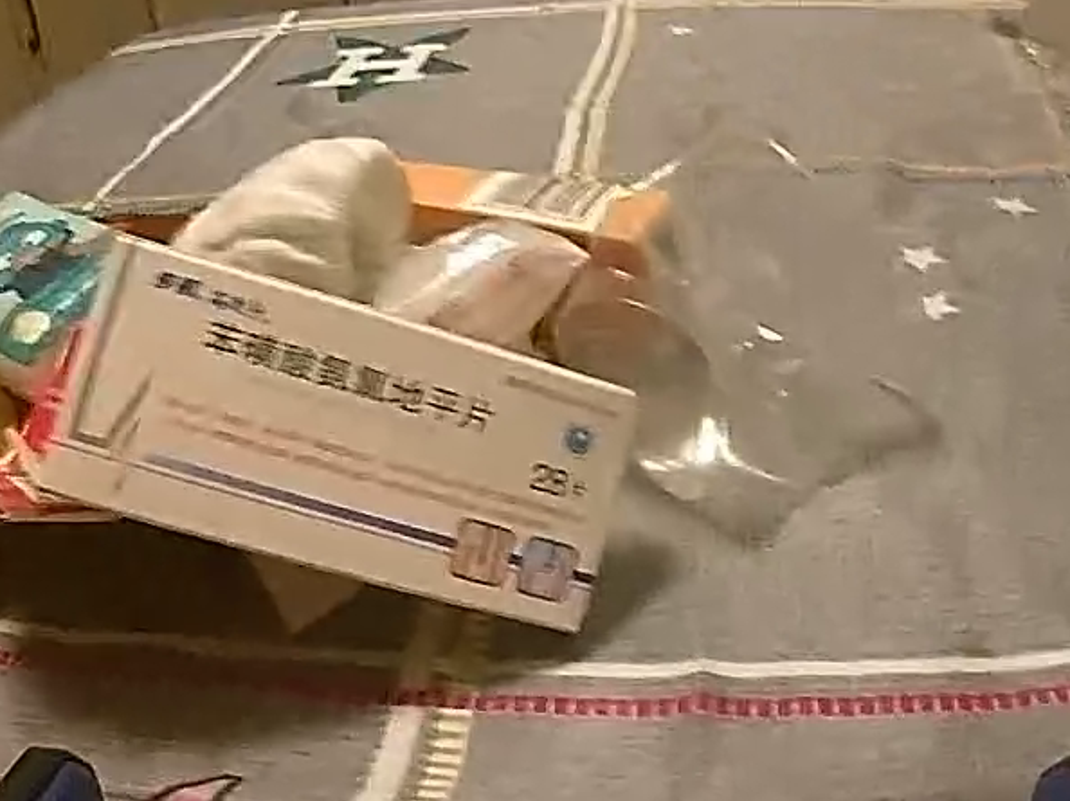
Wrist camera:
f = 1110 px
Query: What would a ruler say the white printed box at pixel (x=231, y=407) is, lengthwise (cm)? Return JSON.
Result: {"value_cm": 11.0}
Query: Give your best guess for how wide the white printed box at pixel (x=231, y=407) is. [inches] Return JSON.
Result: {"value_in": 2.0}
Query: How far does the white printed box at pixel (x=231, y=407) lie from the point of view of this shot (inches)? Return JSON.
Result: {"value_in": 7.9}
